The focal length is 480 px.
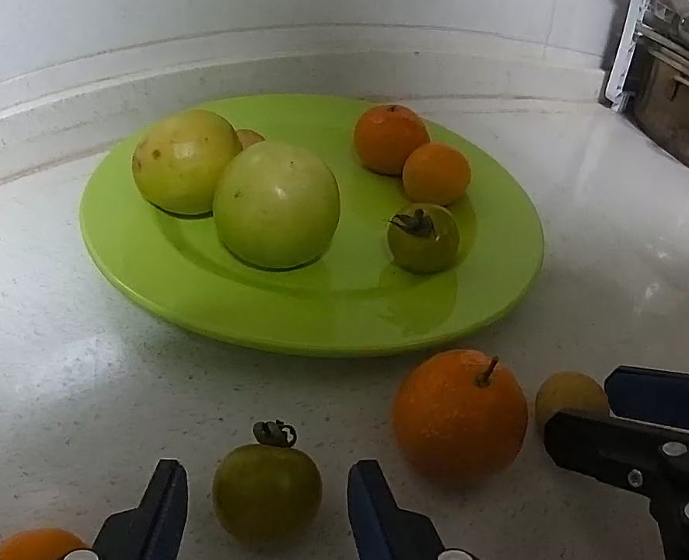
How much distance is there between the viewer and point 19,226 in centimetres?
21.0

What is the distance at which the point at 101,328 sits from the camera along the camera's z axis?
0.166 meters

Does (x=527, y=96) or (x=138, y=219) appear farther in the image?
(x=527, y=96)

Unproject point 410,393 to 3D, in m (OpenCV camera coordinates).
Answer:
(0.019, 0.031, 0.130)

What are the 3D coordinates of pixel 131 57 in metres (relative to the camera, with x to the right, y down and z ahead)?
(-0.128, -0.148, 0.262)

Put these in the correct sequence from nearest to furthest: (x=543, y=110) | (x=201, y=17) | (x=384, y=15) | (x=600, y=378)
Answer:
(x=600, y=378), (x=201, y=17), (x=384, y=15), (x=543, y=110)

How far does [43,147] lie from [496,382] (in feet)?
0.925

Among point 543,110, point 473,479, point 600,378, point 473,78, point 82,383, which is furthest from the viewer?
point 543,110

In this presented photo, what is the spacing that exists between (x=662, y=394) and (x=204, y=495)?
0.157 metres

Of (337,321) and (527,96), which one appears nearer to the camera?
(337,321)

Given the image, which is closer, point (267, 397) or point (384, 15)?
point (267, 397)

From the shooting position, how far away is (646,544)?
12.6 cm

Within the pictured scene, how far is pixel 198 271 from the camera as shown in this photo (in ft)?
0.578

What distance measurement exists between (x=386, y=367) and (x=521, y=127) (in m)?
0.307

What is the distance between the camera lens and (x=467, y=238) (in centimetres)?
22.0

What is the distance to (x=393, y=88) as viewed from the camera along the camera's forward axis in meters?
0.371

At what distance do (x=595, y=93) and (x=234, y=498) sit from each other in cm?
62.2

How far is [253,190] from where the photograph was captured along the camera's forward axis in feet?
0.552

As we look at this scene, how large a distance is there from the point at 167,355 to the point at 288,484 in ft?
0.251

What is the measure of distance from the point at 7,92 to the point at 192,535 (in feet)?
0.897

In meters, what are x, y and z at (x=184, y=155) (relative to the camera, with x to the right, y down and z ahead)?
(-0.064, -0.054, 0.187)

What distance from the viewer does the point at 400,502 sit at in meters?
0.132

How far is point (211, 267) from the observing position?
7.25 inches
